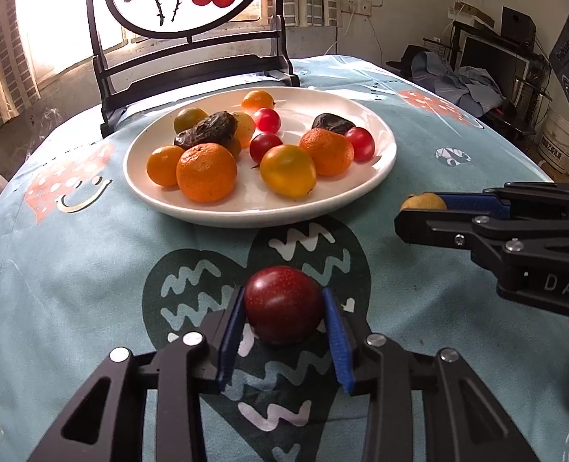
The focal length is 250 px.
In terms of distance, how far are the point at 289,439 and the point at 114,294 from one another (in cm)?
13.8

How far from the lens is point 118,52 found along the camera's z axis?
2.070ft

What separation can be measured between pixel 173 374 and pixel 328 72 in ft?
1.866

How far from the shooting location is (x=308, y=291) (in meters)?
0.106

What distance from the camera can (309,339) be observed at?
0.407ft

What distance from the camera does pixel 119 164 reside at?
0.241m

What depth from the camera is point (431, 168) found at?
0.708 feet

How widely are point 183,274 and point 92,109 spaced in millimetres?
609

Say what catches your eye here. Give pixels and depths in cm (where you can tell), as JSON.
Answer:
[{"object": "dark red plum", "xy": [284, 304], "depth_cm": 10.0}, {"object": "tabletop", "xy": [60, 280]}]

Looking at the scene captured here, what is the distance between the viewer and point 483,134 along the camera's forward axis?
28.9 centimetres

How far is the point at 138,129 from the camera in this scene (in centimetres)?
29.1

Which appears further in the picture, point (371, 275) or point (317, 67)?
point (317, 67)

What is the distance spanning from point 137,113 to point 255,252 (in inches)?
15.09

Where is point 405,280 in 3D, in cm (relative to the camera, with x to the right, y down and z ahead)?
(7.7, 3.2, 14.4)

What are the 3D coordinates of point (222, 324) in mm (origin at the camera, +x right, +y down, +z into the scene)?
(-24, 36, 88)

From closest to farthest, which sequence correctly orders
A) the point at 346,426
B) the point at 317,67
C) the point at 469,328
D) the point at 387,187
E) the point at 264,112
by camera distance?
the point at 346,426 < the point at 469,328 < the point at 387,187 < the point at 264,112 < the point at 317,67

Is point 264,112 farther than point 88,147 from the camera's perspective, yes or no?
No

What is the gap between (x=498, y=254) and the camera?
6.3cm
